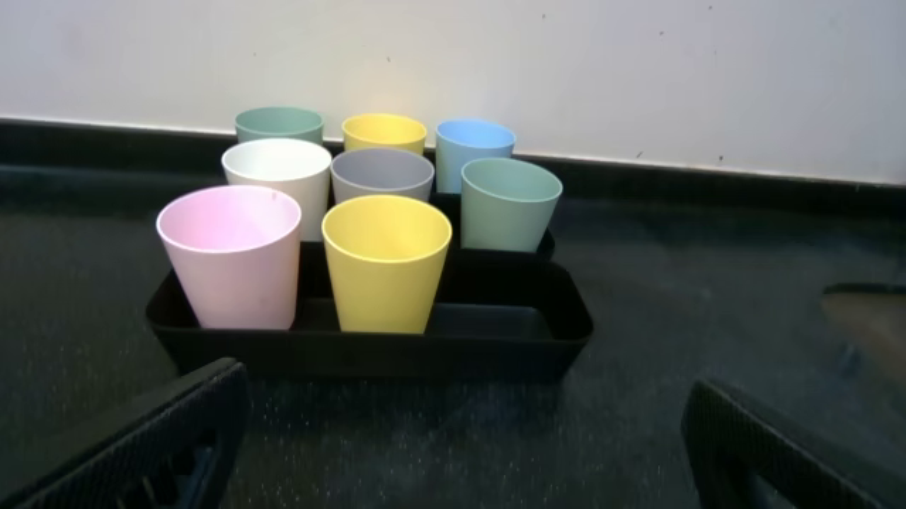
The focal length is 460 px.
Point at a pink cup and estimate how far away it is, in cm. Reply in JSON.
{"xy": [228, 226], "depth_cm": 29.6}
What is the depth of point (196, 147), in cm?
48.8
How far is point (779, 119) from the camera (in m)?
0.504
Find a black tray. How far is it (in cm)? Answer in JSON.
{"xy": [511, 325], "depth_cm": 33.9}
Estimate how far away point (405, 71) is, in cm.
46.3
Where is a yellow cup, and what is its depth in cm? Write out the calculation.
Position in the image: (388, 232)
Edge pixels: (384, 330), (387, 195)
Size in pixels = sqrt((387 - 384)^2 + (330 - 195)^2) = 135 px
Real size ≈ 8.7 cm
Distance = focal length * real size / size in pixels = 460 * 8.7 / 135 = 29.6 cm
